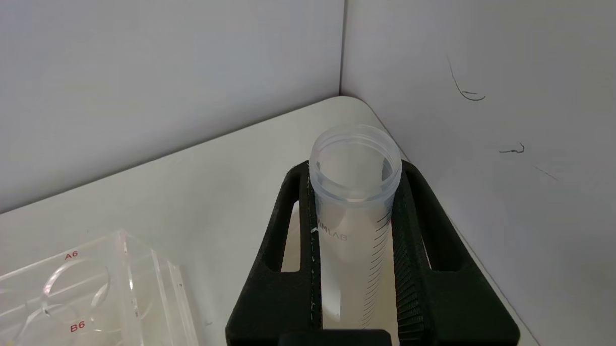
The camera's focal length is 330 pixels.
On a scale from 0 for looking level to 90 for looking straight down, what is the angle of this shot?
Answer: 58 degrees
